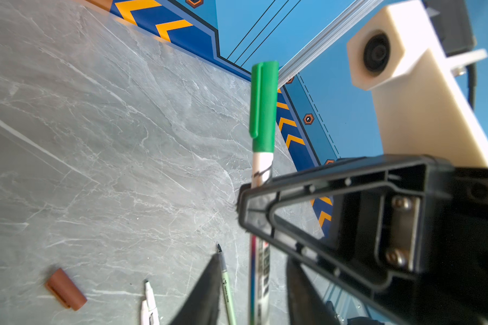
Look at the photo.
Using screen coordinates where y increases downward, is the dy needed to move a cursor from the green pen cap near (264, 71) to the white pen near (149, 292) negative or positive?
A: positive
B: negative
A
After swapping the brown cap near (60, 286) with the lime-ended pen near (228, 300), is the lime-ended pen near (228, 300) on the right or left side of the brown cap near (60, 286), as seen by the camera?
A: right
B: left
B
Sweeping a vertical line from the image's left edge toward its right, would it reach the white pen near (149, 292) before the brown cap near (60, 286)?
A: yes
B: no
B
Suppose an object were set at the exact midpoint of the lime-ended pen near (228, 300) and the white pen near (149, 292). Would it show up left of the lime-ended pen near (228, 300) in the image?
A: no
B: yes
B
Suppose the image is rotated 180 degrees. Which of the white pen near (149, 292) or the green pen cap near (264, 71) would end up nearer the top edge?
A: the white pen
B: the green pen cap
A
Flicking between left and right images of a stereo camera here, which would appear to jump more: the lime-ended pen near (228, 300) or the brown cap near (60, 286)?
A: the lime-ended pen
B: the brown cap
B
